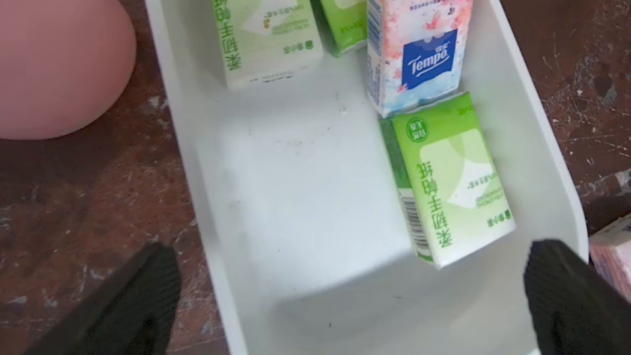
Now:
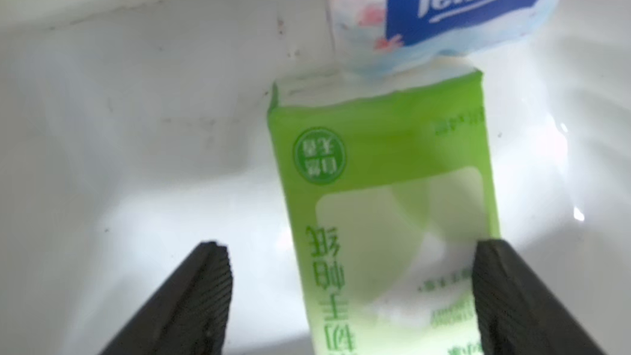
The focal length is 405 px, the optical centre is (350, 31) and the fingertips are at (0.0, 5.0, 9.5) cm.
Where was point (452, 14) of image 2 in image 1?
[423, 72]
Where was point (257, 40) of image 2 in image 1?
[326, 102]
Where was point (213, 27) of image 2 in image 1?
[306, 95]
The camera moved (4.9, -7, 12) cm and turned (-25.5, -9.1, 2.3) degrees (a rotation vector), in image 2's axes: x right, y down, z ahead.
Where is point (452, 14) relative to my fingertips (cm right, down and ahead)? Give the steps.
Same point in image 1: (423, 72)
Lens distortion: small
With the camera's turn undone = (423, 72) rotated by (25.5, 9.1, -2.3) degrees = (498, -122)
Disparity in y = -122 - 14 = -136 px
Pixels from centre = -122 - 31 = -153 px
Depth = (focal length · move down - pixels from centre · move ahead) / disparity = (405 · (-7) - (-153) · 12) / (-136) = (-2835 - (-1836)) / (-136) = -999 / (-136) = 7.3 cm
Right of the camera = (x - centre x) · depth / focal length = (452 - 350) · 7.3 / 405 = 1.8 cm
Down from the camera = (y - centre y) · depth / focal length = (14 - 31) · 7.3 / 405 = -0.3 cm
From the fingertips = (right, down, depth) - fingertips = (1.8, -0.3, 7.3) - (0.0, 5.0, 9.5) = (1.8, -5.3, -2.2) cm
If I closed now, would that point be between the fingertips? no
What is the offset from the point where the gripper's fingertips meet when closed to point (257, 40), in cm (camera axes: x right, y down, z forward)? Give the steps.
Same point in image 1: (326, 102)
Lens distortion: small
With the camera's turn undone = (326, 102) rotated by (25.5, 9.1, -2.3) degrees = (391, -83)
Disparity in x = 391 - 257 = 134 px
Pixels from centre = 391 - 350 = 41 px
Depth = (focal length · move right - pixels from centre · move ahead) / disparity = (405 · 4.9 - 41 · 12) / 134 = (1984.5 - 492) / 134 = 1492.5 / 134 = 11.1 cm
Right of the camera = (x - centre x) · depth / focal length = (257 - 350) · 11.1 / 405 = -2.5 cm
Down from the camera = (y - centre y) · depth / focal length = (40 - 31) · 11.1 / 405 = 0.2 cm
From the fingertips = (right, down, depth) - fingertips = (-2.5, 0.2, 11.1) - (0.0, 5.0, 9.5) = (-2.5, -4.8, 1.6) cm
If I closed now, would that point be between the fingertips? no
